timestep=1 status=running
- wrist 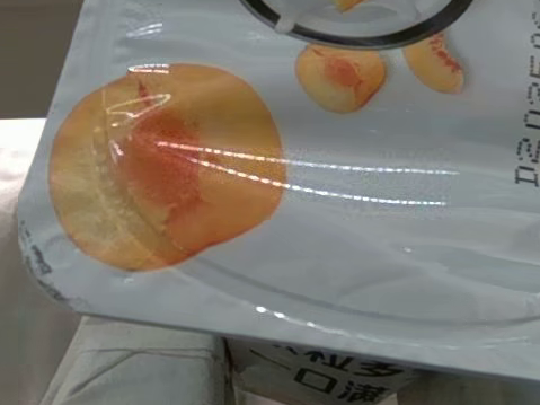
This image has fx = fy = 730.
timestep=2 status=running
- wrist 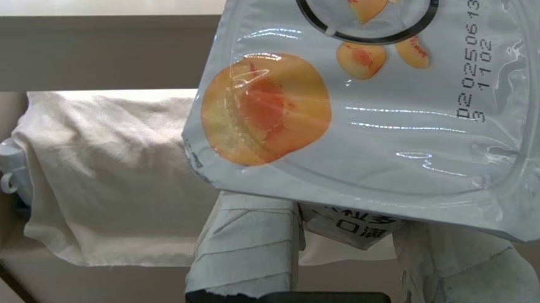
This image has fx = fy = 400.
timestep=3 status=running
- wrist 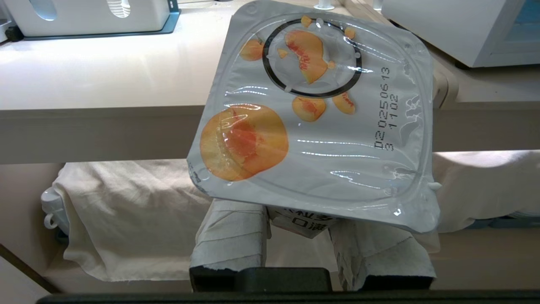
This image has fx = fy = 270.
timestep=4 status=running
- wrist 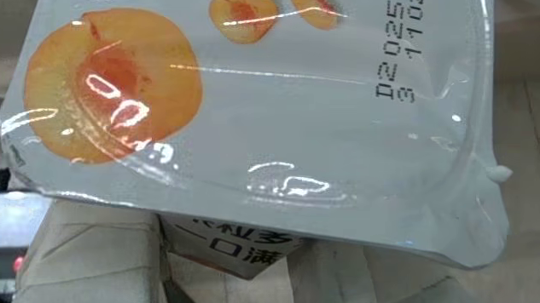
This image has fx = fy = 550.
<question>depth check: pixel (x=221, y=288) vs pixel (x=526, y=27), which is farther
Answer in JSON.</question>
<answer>{"answer": "pixel (x=221, y=288)"}</answer>
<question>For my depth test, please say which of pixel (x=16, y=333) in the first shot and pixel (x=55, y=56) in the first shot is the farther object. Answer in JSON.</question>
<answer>{"answer": "pixel (x=16, y=333) in the first shot"}</answer>
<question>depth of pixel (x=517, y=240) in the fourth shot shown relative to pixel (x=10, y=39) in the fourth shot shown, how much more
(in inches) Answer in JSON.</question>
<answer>{"answer_in": 20.2}</answer>
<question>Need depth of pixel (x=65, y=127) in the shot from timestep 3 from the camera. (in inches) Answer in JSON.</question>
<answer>{"answer_in": 15.0}</answer>
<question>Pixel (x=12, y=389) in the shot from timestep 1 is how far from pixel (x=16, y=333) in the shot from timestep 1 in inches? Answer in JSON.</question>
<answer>{"answer_in": 2.6}</answer>
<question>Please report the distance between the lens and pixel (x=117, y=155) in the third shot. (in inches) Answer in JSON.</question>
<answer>{"answer_in": 16.6}</answer>
